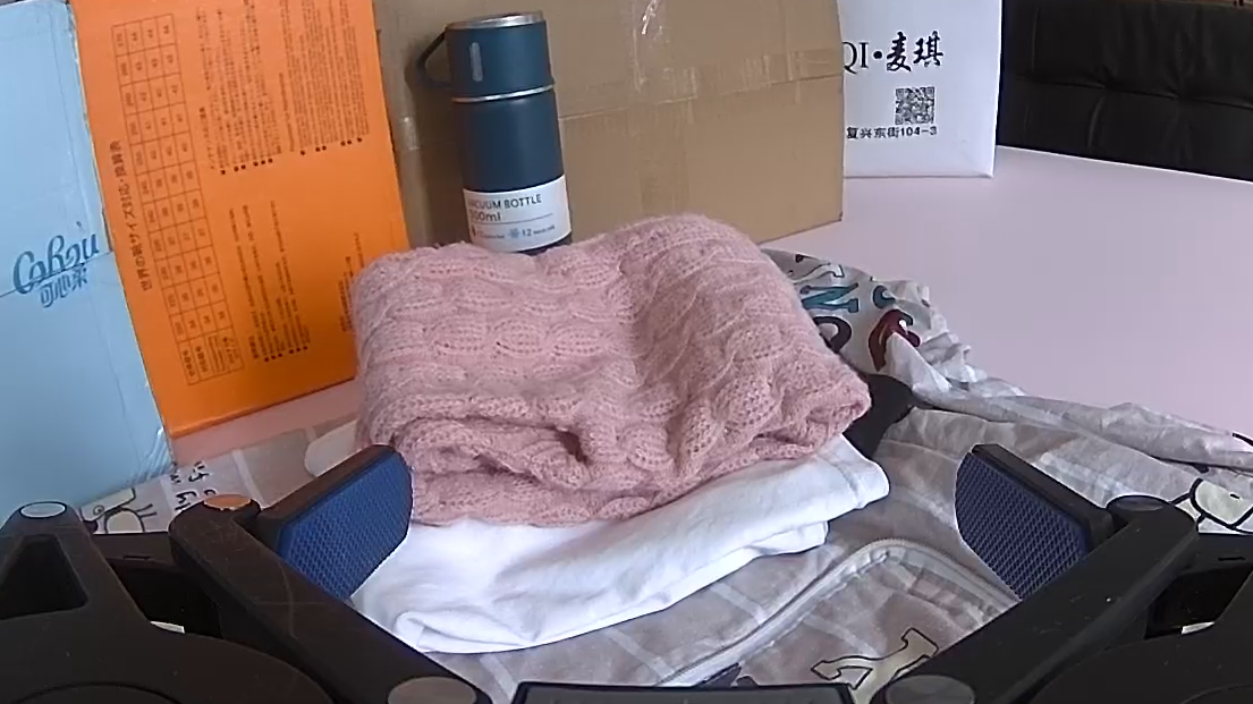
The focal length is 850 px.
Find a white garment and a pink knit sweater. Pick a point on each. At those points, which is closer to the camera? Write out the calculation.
White garment: pixel (470, 583), depth ≈ 29.3 cm
Pink knit sweater: pixel (595, 378), depth ≈ 36.1 cm
Comparison: 29.3 < 36.1
Closer: white garment
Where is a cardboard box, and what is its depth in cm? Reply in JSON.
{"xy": [696, 50], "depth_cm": 65.4}
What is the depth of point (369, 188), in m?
0.52
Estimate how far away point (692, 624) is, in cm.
29.6
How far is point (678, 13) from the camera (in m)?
0.64
